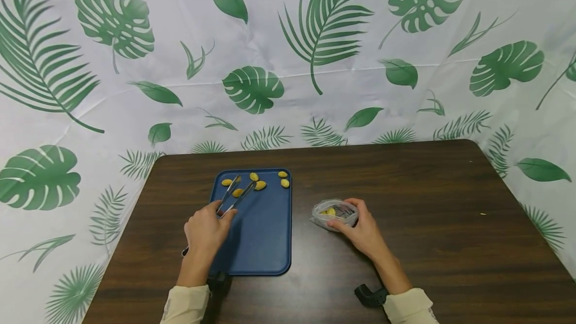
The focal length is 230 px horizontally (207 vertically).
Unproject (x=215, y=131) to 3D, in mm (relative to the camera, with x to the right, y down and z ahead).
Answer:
(-216, -103, 695)

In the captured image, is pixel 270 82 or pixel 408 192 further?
pixel 408 192

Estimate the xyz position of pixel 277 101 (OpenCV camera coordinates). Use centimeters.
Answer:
(-2.7, -17.7, 60.8)

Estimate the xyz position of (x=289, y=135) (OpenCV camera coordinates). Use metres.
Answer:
(0.006, -0.089, 0.709)

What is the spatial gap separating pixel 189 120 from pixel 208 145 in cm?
11.2

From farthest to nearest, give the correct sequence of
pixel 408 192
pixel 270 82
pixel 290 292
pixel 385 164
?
1. pixel 385 164
2. pixel 408 192
3. pixel 270 82
4. pixel 290 292

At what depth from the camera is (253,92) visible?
586mm

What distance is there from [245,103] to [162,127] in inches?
10.14

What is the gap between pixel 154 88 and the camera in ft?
1.908

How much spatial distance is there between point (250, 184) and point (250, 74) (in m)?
0.294

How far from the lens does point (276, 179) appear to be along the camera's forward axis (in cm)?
66.0

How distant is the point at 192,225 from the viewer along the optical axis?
469 mm

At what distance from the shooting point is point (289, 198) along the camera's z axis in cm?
62.6

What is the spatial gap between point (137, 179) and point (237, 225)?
34.8 centimetres

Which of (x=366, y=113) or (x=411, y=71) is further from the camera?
(x=366, y=113)

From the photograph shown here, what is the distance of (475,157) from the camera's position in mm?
677

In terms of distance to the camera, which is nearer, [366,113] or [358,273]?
[358,273]

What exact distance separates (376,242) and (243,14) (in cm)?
56.3

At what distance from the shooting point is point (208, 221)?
460 mm

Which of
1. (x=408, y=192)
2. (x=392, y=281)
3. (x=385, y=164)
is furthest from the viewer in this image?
(x=385, y=164)

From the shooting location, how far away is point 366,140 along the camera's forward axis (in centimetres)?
72.5

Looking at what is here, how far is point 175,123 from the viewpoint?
0.676 meters

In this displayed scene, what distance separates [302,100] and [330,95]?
73mm
